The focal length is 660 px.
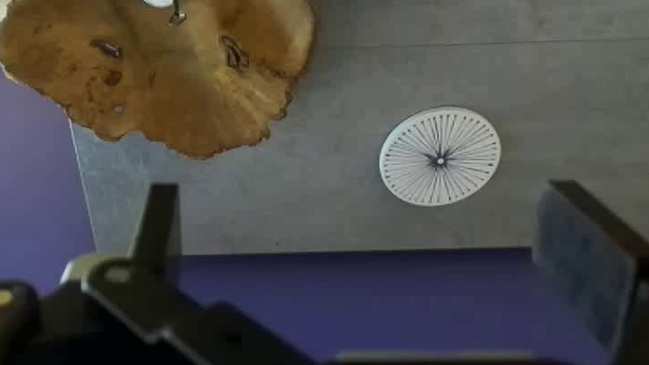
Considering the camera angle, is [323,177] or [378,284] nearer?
[323,177]

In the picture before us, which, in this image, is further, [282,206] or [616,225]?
[282,206]

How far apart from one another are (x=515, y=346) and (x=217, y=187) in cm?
31.0

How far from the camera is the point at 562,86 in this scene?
0.579 metres

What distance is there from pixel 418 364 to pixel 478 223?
1.911 feet

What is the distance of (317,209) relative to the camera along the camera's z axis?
0.640 metres

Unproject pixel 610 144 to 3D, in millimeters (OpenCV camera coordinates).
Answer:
(248, -35, 623)

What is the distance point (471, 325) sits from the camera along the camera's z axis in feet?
2.189

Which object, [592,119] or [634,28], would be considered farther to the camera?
[592,119]

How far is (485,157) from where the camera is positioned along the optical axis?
60.9 cm

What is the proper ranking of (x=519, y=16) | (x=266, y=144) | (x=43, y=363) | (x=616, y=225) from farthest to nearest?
(x=266, y=144)
(x=519, y=16)
(x=616, y=225)
(x=43, y=363)

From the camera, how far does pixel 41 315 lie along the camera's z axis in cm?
10.7

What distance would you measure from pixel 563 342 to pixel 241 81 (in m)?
0.392

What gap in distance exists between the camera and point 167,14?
0.474 metres

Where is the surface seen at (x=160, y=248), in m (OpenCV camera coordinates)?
(-0.031, 0.013, 0.125)

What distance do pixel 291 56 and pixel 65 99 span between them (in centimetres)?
17.1

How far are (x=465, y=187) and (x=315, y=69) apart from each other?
185 mm

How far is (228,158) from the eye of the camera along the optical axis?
59.3cm

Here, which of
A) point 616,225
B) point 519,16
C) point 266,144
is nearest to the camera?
point 616,225

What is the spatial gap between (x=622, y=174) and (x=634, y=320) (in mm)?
589

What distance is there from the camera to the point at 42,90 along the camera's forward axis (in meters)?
0.462

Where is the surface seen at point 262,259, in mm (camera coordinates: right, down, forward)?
(-67, 81, 709)

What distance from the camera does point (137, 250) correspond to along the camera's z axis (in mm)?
124
